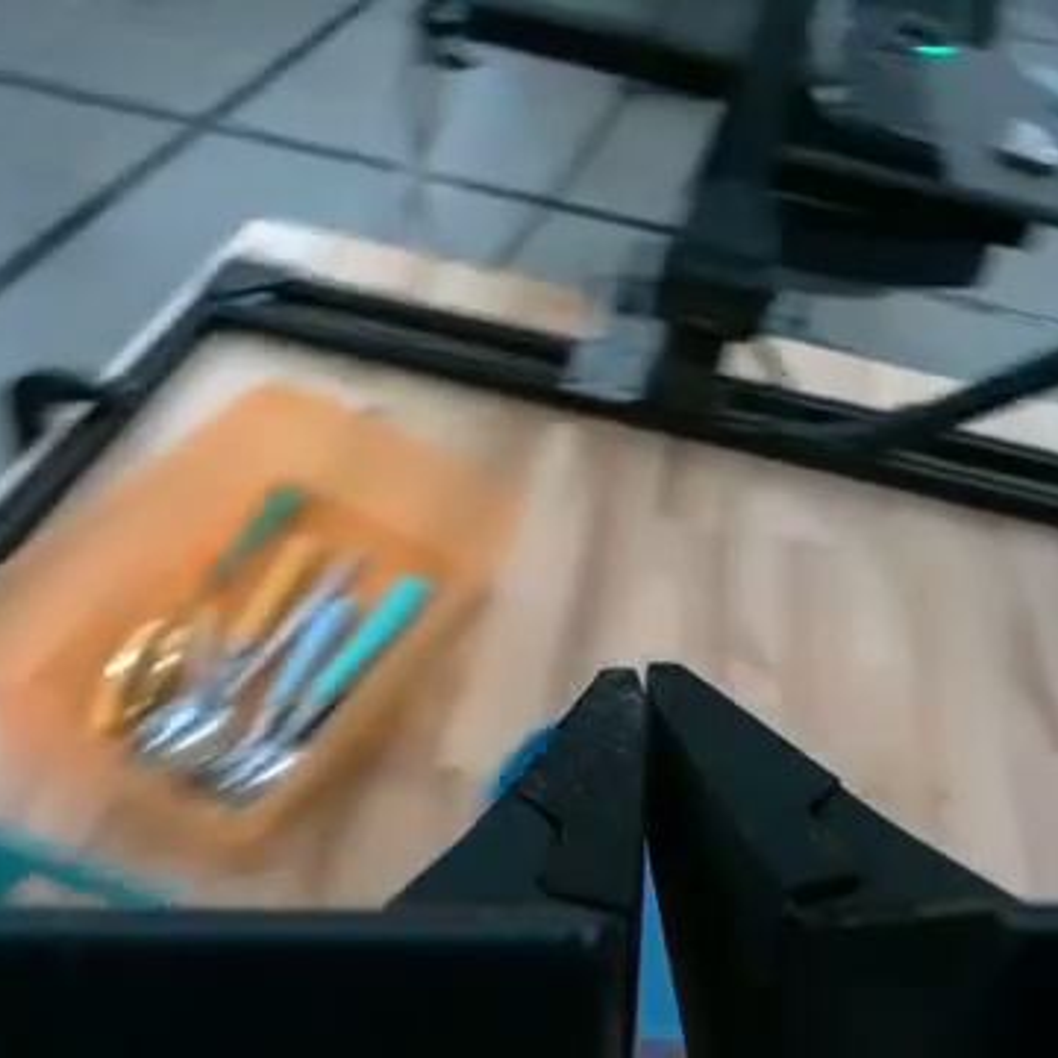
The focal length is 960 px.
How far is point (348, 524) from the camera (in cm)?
60.7
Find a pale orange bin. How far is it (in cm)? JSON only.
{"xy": [407, 504], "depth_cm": 62.3}
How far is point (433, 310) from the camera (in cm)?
77.7
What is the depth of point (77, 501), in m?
0.581
